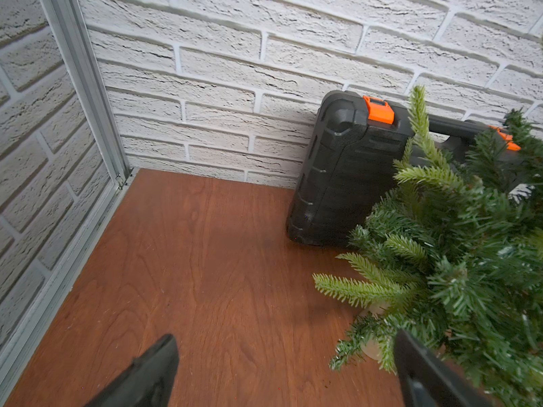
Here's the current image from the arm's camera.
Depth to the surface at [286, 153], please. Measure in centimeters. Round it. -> 55cm
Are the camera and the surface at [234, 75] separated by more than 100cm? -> no
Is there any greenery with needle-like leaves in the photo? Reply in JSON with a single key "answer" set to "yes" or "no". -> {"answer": "yes"}
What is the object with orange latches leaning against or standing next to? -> the white brick-patterned wall
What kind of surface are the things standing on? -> They are standing on a reddish-brown surface with a wood-grain look.
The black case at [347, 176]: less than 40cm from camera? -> yes
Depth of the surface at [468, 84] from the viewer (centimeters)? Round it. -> 45cm
